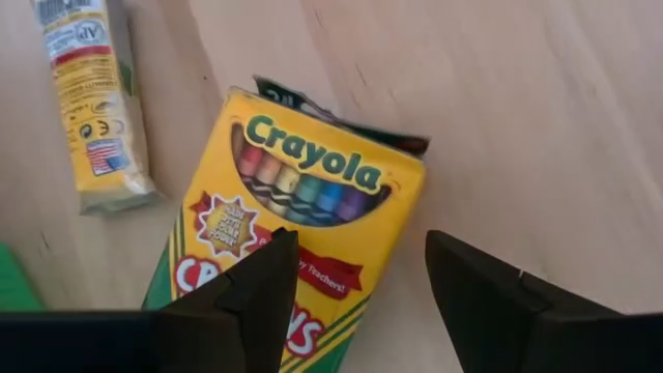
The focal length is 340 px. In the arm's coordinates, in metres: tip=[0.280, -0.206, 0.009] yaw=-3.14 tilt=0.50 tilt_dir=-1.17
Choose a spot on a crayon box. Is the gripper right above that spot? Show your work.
Crayon box: at (295, 222)
Going straight down, the gripper lands at: (365, 247)
Error right in the picture ≈ -0.020 m
Error up in the picture ≈ 0.009 m
Picture right, in the arm's axes = (cos(yaw), sin(yaw)) = (cos(-3.14), sin(-3.14)) = (-1.000, -0.002)
Picture up, in the arm's axes = (-sin(yaw), cos(yaw)) = (0.002, -1.000)
Move = error right × picture right + error up × picture up = -0.020 × (-1.000, -0.002) + 0.009 × (0.002, -1.000) = (0.020, -0.009) m
New position = tip + move = (0.280, -0.206) + (0.020, -0.009) = (0.300, -0.215) m
Length of the move = √(0.020² + (-0.009)²) = 0.022 m
Lined up (within 0.02 m)? 0.022 ≥ 0.02, so no
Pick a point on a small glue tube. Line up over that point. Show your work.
Small glue tube: at (94, 98)
Going straight down, the gripper lands at: (365, 247)
Error right in the picture ≈ -0.106 m
Error up in the picture ≈ 0.057 m
Picture right, in the arm's axes = (cos(yaw), sin(yaw)) = (cos(-3.14), sin(-3.14)) = (-1.000, -0.002)
Picture up, in the arm's axes = (-sin(yaw), cos(yaw)) = (0.002, -1.000)
Move = error right × picture right + error up × picture up = -0.106 × (-1.000, -0.002) + 0.057 × (0.002, -1.000) = (0.106, -0.057) m
New position = tip + move = (0.280, -0.206) + (0.106, -0.057) = (0.386, -0.263) m
Length of the move = √(0.106² + (-0.057)²) = 0.120 m
Lined up to begin with (within 0.02 m)? 0.120 ≥ 0.02, so no
